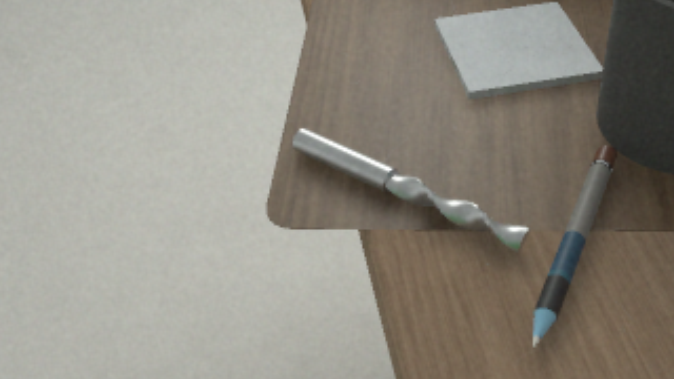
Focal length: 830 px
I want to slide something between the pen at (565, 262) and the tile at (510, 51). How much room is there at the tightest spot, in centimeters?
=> 5.9
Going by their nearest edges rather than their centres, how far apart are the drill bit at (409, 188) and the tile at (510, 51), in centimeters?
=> 7.0
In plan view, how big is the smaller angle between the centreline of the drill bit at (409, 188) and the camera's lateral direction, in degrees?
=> 39
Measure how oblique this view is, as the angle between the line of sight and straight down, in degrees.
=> 49
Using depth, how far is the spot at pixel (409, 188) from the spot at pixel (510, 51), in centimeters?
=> 12.0
